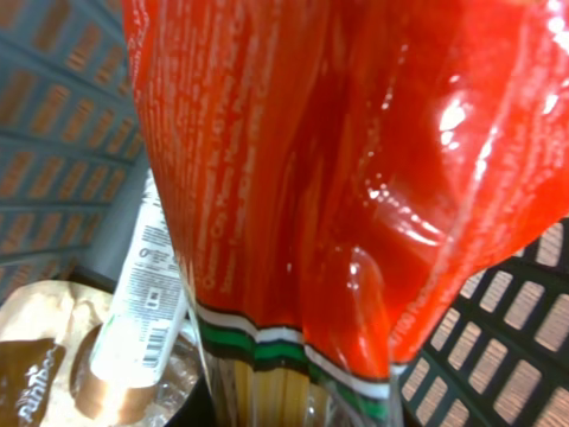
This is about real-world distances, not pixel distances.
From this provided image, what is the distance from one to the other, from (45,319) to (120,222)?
0.282 ft

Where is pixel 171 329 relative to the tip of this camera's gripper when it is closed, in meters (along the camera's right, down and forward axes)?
(-0.077, 0.045, 0.168)

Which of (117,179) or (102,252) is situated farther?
(102,252)

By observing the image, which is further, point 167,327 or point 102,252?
point 102,252

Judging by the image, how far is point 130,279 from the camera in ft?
0.83

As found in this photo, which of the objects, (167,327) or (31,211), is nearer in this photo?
(31,211)

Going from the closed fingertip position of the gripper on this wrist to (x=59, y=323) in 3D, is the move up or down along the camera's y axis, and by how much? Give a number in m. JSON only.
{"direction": "down", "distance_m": 0.044}

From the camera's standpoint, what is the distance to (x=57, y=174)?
0.22 meters

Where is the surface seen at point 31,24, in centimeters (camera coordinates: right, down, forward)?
(-10.2, -7.7, 15.5)

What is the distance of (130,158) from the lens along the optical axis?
285 millimetres

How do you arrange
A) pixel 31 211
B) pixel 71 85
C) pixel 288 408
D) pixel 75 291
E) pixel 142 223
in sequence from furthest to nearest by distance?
1. pixel 75 291
2. pixel 142 223
3. pixel 31 211
4. pixel 71 85
5. pixel 288 408

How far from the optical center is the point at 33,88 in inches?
6.82

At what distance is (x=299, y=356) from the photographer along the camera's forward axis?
0.222 ft

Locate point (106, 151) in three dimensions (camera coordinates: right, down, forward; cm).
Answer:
(-11.7, -4.1, 25.2)

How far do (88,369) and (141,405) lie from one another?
4.2cm

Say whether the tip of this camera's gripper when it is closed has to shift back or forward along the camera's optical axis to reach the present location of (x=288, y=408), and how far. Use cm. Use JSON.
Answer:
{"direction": "back", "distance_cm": 3.3}

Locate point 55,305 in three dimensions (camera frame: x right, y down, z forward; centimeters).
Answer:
(-16.2, 6.5, 27.1)

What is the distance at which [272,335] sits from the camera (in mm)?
70

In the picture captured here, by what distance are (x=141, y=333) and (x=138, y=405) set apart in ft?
0.15

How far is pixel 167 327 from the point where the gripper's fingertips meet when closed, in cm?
19.0

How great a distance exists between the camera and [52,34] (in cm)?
16.6

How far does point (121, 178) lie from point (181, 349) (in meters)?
0.14

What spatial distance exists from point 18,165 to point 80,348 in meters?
0.15

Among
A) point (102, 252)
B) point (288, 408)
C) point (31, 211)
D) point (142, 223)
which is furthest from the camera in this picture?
point (102, 252)

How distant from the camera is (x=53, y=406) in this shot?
0.902ft

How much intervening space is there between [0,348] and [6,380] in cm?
2.6

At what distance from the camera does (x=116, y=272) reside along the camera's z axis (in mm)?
314
